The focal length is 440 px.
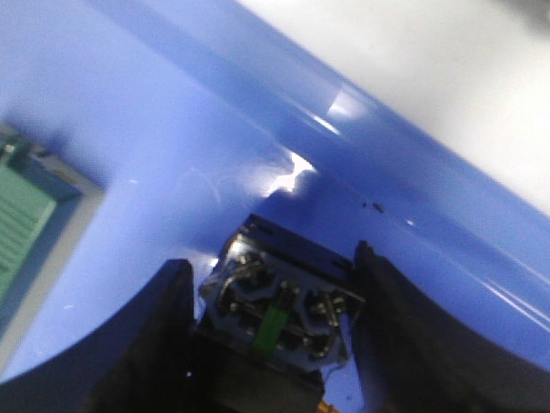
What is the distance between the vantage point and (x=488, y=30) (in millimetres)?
139

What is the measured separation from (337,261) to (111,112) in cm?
9.3

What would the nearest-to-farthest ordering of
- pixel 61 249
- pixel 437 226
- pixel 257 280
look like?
pixel 257 280, pixel 437 226, pixel 61 249

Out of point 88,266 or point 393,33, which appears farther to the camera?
point 88,266

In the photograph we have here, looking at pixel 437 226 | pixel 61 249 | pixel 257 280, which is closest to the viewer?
pixel 257 280

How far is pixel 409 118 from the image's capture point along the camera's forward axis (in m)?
0.146

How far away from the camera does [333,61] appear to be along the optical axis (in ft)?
0.478

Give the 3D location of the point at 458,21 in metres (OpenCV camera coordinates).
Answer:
(0.058, -0.059, 0.140)

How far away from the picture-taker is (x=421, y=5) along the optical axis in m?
0.140

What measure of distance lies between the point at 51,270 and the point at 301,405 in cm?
10.3

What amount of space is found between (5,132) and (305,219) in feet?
0.344

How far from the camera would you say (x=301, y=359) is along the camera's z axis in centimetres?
10.6

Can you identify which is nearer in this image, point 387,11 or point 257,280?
point 257,280

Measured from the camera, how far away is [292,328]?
0.349 feet

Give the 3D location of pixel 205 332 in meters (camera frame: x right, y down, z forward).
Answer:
(-0.016, 0.029, 0.105)

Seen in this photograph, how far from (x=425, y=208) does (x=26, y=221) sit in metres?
0.116

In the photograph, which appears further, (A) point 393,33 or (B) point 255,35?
(A) point 393,33

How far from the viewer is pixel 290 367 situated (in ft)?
0.343

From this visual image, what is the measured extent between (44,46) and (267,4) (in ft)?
0.260

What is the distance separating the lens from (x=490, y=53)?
0.460ft

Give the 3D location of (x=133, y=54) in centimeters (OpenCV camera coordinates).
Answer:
(-4.8, -5.2, 15.0)

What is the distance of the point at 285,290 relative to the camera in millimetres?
107
